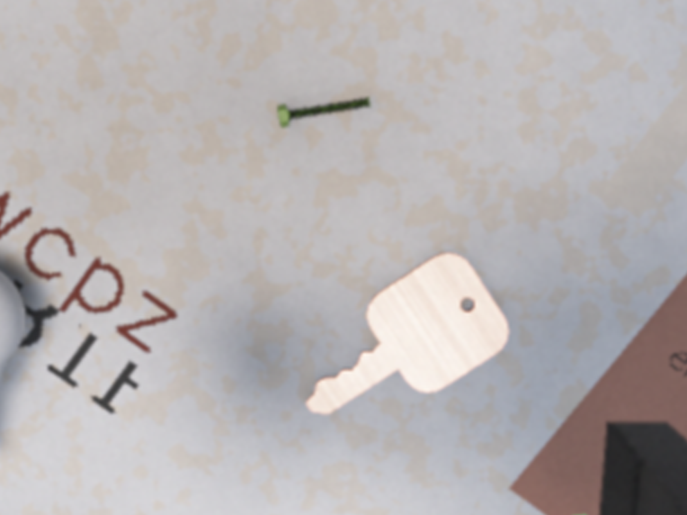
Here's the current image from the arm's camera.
Q1. Give me the range from the camera to the spot at pixel (219, 50). A rough figure will do.
A1. about 260 millimetres

Q2. What's the camera's distance to the bolt seen at (318, 111)? A rough figure will do.
A2. about 260 millimetres

Q3. Find the depth of the key seen at (422, 331). A rough figure will do.
A3. about 268 millimetres

Q4. Could you estimate how far the spot at pixel (631, 196) is from the camera? A rough figure will do.
A4. about 267 millimetres

